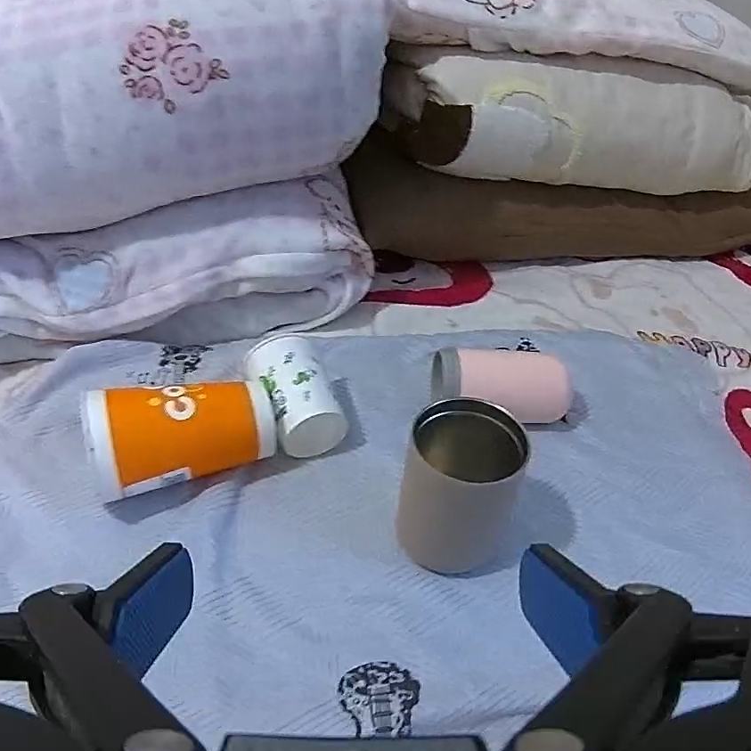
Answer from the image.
If the image were flipped left-to-right, on which side of the orange cup at <151, 438> would the grey metal cup at <467, 454> be, left or right? Format: JSON -> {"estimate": "left"}
Is the orange cup at <151, 438> neither right of the centre nor in the exact middle of the photo? Format: JSON -> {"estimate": "yes"}
Which vertical rule-of-thirds line is the pink cup at <526, 386> farther from: left or right? Format: JSON -> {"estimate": "left"}
